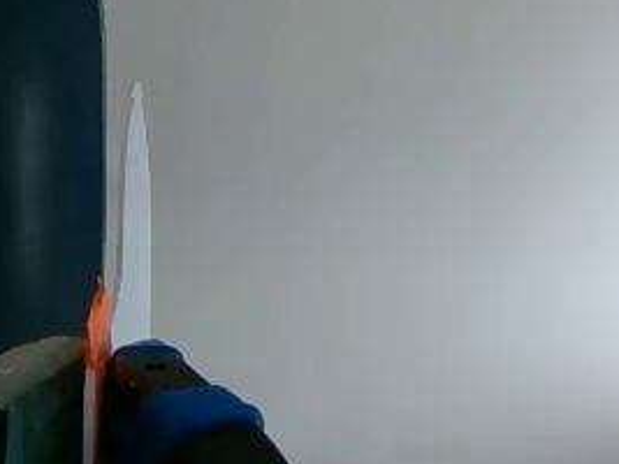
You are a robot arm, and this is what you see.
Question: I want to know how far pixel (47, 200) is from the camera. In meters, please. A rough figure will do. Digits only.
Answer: 0.70

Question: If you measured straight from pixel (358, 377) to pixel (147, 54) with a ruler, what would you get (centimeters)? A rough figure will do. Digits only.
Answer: 93

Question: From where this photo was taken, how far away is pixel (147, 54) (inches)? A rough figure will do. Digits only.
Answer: 42

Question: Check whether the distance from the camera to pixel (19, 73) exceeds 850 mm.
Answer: no

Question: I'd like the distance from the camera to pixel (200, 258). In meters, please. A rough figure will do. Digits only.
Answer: 1.43

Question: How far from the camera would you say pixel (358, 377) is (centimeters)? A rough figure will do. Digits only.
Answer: 181

